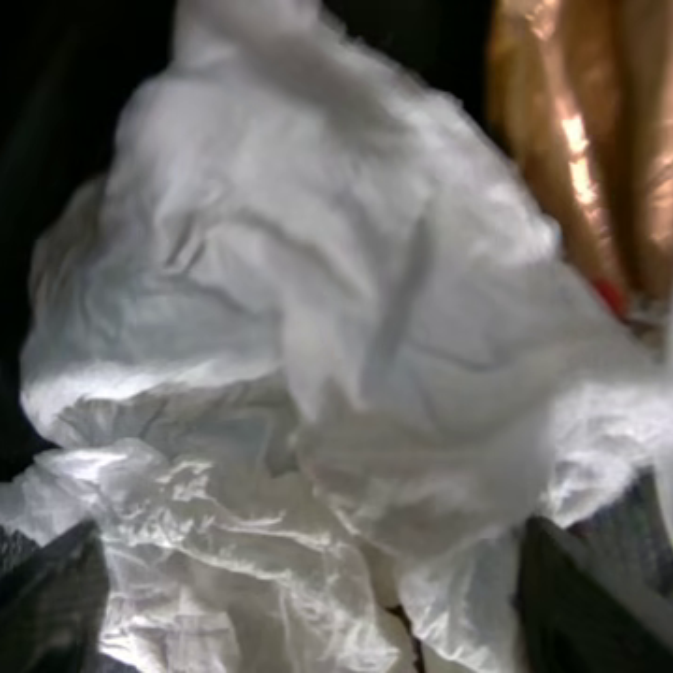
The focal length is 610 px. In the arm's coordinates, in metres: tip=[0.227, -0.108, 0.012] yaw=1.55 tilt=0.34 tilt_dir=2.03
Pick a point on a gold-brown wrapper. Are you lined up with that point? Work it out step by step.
Gold-brown wrapper: pixel (587, 129)
Where the gripper would land: (308, 544)
Gap right in the picture ≈ 0.049 m
Gap up in the picture ≈ 0.064 m
Picture right, in the arm's axes = (cos(yaw), sin(yaw)) = (cos(1.55), sin(1.55)) = (0.021, 1.000)
Picture up, in the arm's axes = (-sin(yaw), cos(yaw)) = (-1.000, 0.021)
Move = gap right · picture right + gap up · picture up = 0.049 · (0.021, 1.000) + 0.064 · (-1.000, 0.021) = (-0.063, 0.050) m
Goal = tip + move = (0.227, -0.108) + (-0.063, 0.050) = (0.164, -0.058) m
Length of the move = √((-0.063)² + 0.050²) = 0.080 m
Lined up (within 0.02 m)? 0.080 ≥ 0.02, so no
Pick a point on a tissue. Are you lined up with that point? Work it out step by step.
Tissue: pixel (300, 356)
Where the gripper would land: (308, 544)
Gap right in the picture ≈ 0.001 m
Gap up in the picture ≈ 0.029 m
Picture right, in the arm's axes = (cos(yaw), sin(yaw)) = (cos(1.55), sin(1.55)) = (0.021, 1.000)
Picture up, in the arm's axes = (-sin(yaw), cos(yaw)) = (-1.000, 0.021)
Move = gap right · picture right + gap up · picture up = 0.001 · (0.021, 1.000) + 0.029 · (-1.000, 0.021) = (-0.029, 0.002) m
Goal = tip + move = (0.227, -0.108) + (-0.029, 0.002) = (0.198, -0.106) m
Length of the move = √((-0.029)² + 0.002²) = 0.029 m
Lined up (within 0.02 m)? 0.029 ≥ 0.02, so no
